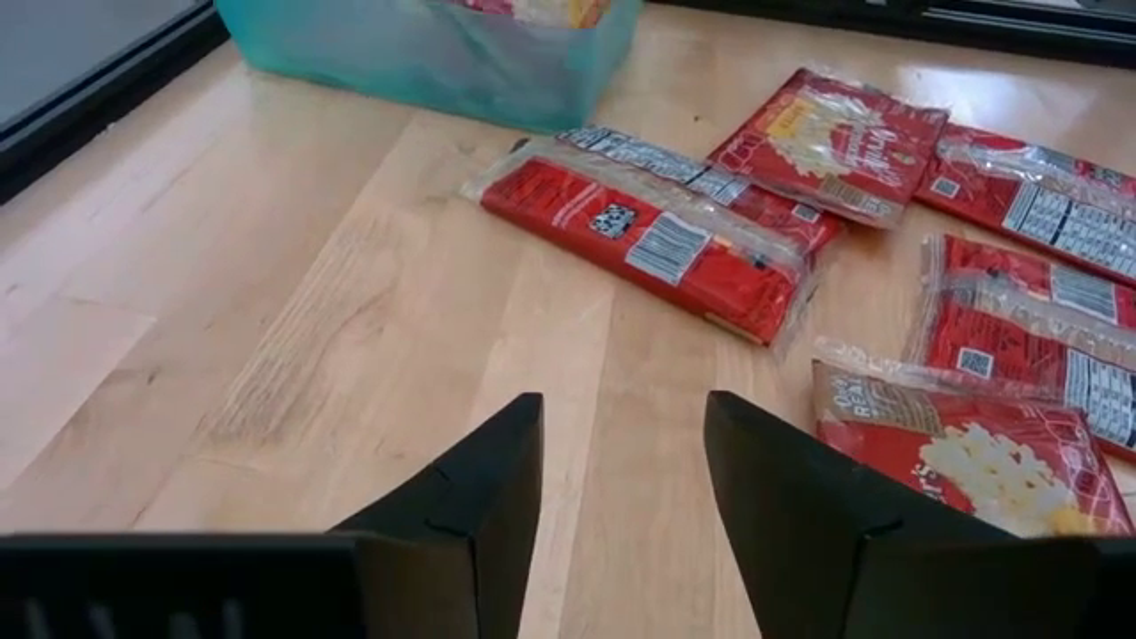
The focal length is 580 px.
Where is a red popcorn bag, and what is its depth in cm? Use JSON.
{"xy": [835, 144], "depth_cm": 34.2}
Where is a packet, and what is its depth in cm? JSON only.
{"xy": [652, 231], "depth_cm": 27.7}
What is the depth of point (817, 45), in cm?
46.4
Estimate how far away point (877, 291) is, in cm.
27.9
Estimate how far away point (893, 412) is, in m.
0.22
